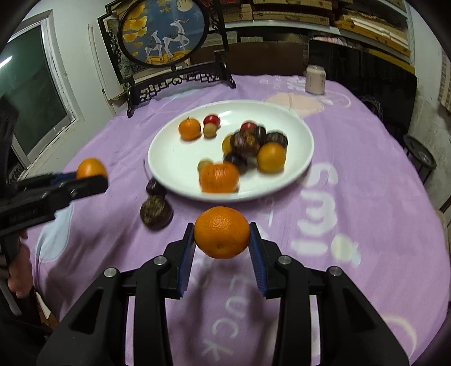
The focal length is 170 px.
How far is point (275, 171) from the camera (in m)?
0.22
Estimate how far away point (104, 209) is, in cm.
22.6
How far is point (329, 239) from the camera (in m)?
0.15
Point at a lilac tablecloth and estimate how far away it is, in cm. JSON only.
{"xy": [352, 225], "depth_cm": 15.5}
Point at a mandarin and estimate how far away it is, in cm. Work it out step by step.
Position in the image: (222, 232)
Endpoints: (194, 231), (249, 233)
Size in the image = √((249 − 194)² + (233 − 231)²) = 55 px
Actual size ≈ 3.6 cm
Depth = focal length × actual size ÷ size in the image = 170 × 3.6 ÷ 55 = 11.1 cm
